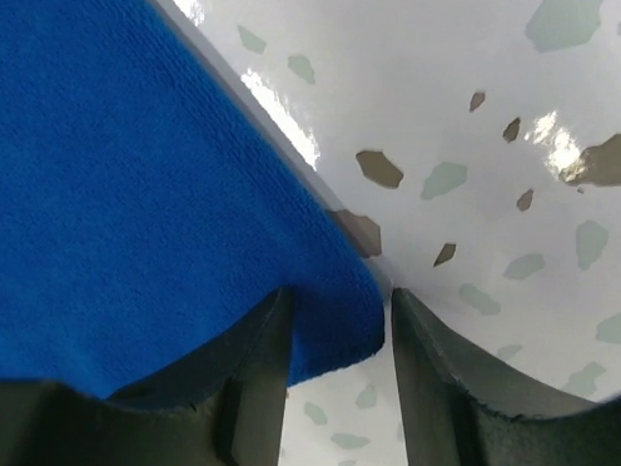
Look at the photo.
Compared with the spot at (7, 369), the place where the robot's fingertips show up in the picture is higher.
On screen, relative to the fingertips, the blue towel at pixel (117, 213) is higher.
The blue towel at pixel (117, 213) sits 7.2 centimeters from the gripper's fingertips.
